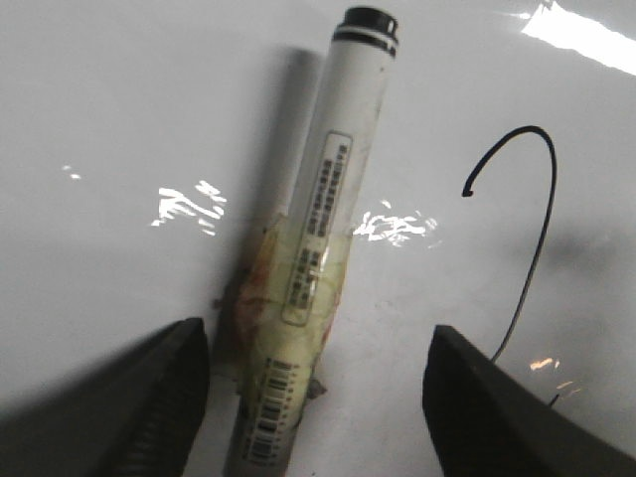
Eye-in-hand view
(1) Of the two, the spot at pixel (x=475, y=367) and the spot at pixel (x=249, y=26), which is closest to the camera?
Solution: the spot at pixel (x=475, y=367)
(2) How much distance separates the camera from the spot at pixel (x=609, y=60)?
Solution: around 19.3cm
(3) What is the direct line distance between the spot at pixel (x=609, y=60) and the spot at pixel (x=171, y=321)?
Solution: around 18.8cm
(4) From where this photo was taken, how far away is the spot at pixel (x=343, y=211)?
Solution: around 11.0cm
